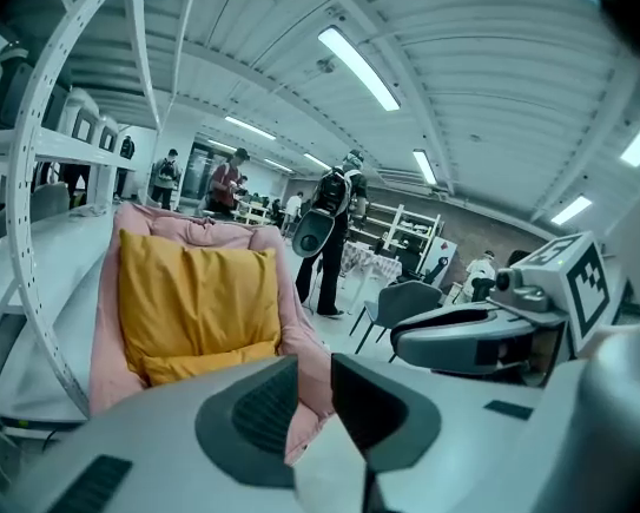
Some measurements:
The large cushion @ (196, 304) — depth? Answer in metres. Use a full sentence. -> Judging by eye, the large cushion @ (196, 304) is 0.38 m from the camera.
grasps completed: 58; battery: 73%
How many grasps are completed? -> 58 grasps.
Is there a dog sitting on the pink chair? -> No, there isn't.
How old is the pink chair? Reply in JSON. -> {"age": null, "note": "can't tell from the photo"}
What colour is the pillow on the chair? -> Mustard yellow.
